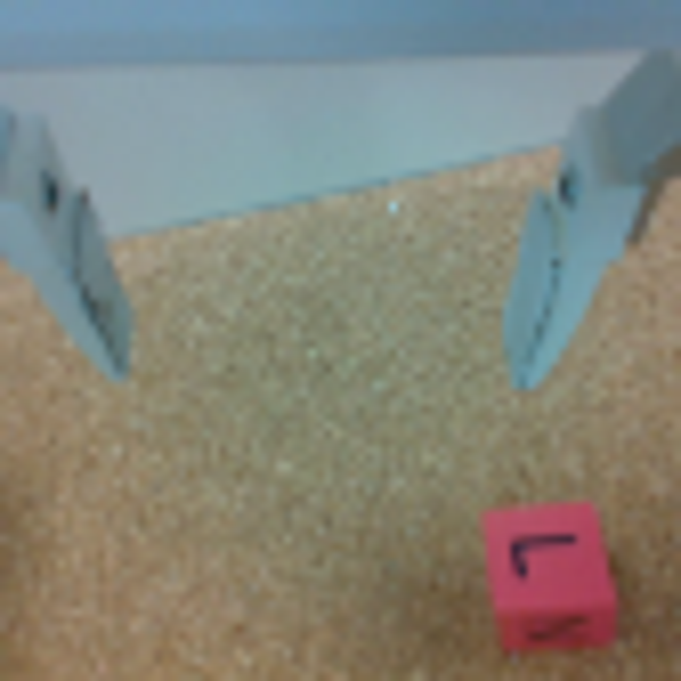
**pixel (52, 409) or pixel (141, 652) nearer to camera**
pixel (141, 652)

**ok so pixel (603, 417) and pixel (344, 279), which one is further away from the camera in this shot**
pixel (344, 279)

**How far off is pixel (214, 409) from whoever took this picture?**
0.37 m

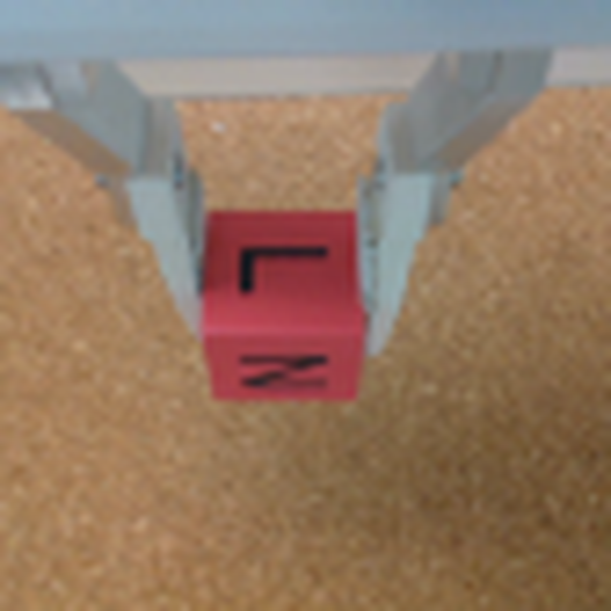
**pixel (483, 527) or pixel (170, 69) nearer to camera**
pixel (483, 527)

**How far off is pixel (90, 345) from whoever took this picture?**
0.39 m

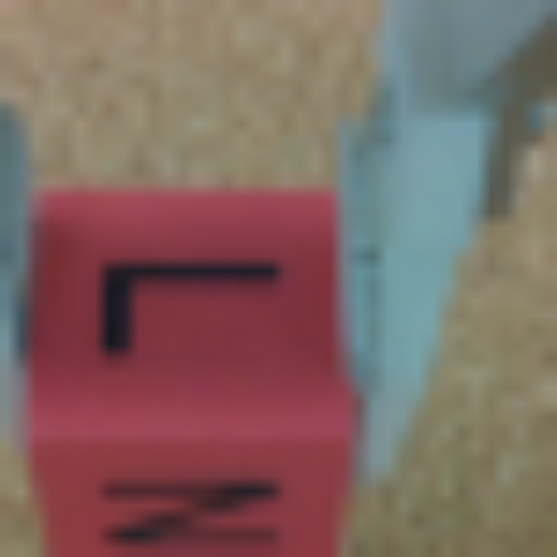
**pixel (65, 241) or pixel (139, 139) nearer to camera**
pixel (65, 241)

**How far off is pixel (505, 476) from whoever took this picture?**
0.27 m

